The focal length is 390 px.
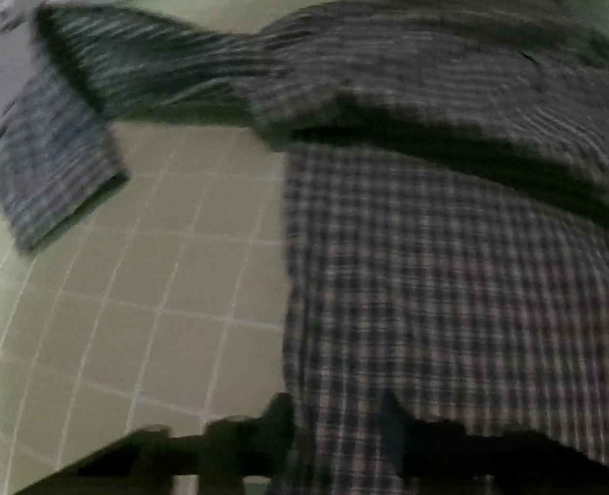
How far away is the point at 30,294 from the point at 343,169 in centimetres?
21.1

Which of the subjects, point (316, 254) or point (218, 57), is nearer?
point (316, 254)

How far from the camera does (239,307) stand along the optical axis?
18.4cm

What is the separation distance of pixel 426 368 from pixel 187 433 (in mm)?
109

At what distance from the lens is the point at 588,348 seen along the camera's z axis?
151 millimetres

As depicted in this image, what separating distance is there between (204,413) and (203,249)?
8.8 cm

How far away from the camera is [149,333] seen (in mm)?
179

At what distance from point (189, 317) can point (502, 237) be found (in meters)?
0.17

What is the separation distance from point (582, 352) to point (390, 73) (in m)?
0.24

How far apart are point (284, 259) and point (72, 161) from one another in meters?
0.18

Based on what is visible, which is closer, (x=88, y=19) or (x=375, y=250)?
(x=375, y=250)

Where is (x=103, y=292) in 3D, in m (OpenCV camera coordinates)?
(-0.113, 0.021, 0.195)

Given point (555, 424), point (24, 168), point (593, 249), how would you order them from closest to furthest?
1. point (555, 424)
2. point (593, 249)
3. point (24, 168)

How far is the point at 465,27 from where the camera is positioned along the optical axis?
0.30m

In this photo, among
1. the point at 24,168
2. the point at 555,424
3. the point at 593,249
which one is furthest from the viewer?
the point at 24,168

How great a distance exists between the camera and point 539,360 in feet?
0.50

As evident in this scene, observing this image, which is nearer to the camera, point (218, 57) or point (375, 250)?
point (375, 250)

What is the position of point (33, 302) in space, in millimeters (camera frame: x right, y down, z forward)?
(-169, 26, 196)

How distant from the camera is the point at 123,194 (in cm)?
23.8

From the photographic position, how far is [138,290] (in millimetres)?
194

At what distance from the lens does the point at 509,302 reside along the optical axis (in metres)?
0.17

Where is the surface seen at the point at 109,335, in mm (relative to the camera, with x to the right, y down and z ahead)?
(-103, 42, 180)

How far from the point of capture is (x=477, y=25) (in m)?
0.29
